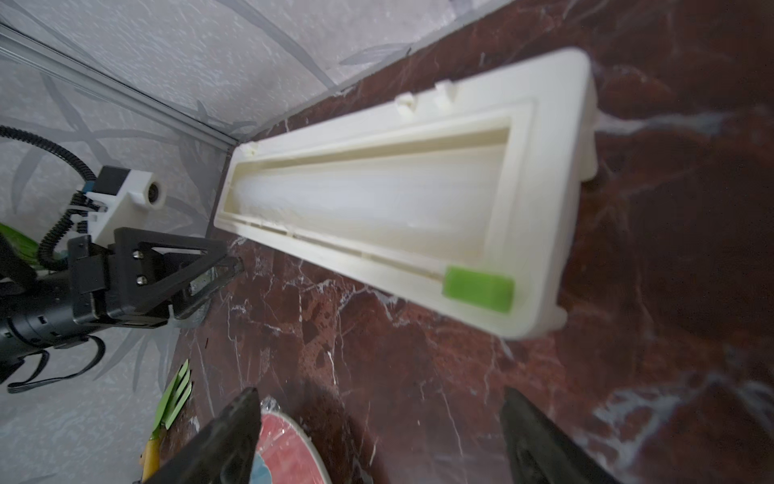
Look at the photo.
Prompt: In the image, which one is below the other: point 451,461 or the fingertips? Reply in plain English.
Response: In the image, point 451,461 is below the fingertips.

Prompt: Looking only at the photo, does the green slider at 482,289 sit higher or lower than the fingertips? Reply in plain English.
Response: The green slider at 482,289 is higher in the photo.

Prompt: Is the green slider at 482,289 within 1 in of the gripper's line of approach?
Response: No

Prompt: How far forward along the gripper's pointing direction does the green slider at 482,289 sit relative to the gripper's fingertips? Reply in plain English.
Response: 0.3 in forward.

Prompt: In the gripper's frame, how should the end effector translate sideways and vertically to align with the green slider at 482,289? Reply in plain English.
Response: Go 1.3 in right and 1.5 in up.

